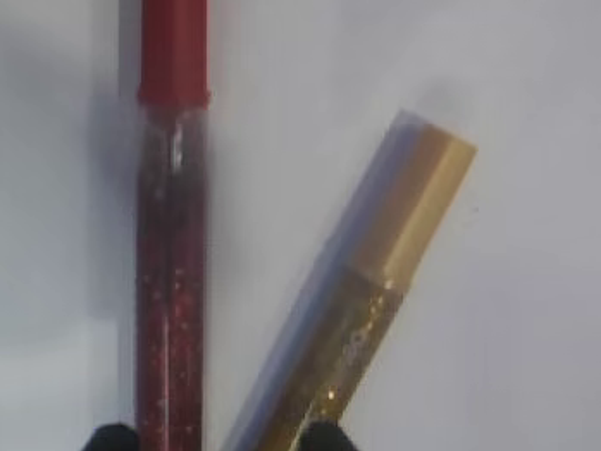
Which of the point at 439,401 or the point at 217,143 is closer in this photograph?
the point at 217,143

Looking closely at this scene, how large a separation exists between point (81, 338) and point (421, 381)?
2.95 inches

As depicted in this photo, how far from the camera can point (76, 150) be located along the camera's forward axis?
6.42 inches

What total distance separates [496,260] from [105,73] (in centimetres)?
9.1

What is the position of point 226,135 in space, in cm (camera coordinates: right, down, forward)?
(-1.5, -1.8, 16.8)

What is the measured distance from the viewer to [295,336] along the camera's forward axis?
0.595 ft

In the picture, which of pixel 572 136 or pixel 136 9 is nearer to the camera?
pixel 136 9

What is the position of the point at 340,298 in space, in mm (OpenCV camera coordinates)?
(8, 15, 175)

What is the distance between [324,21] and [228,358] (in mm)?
72

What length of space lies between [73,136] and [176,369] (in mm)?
50

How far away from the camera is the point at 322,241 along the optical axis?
17.8cm

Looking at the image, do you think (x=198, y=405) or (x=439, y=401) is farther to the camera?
(x=439, y=401)

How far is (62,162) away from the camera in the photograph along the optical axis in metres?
0.163

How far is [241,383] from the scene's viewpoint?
18.2cm

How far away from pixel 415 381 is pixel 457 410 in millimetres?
12

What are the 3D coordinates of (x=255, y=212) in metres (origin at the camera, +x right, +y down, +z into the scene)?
(-0.009, -0.003, 0.173)

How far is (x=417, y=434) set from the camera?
0.194 m

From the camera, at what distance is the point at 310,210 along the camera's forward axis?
0.577 feet

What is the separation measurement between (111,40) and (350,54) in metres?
0.047

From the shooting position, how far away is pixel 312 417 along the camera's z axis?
6.95 inches

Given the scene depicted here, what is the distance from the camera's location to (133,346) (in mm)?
175
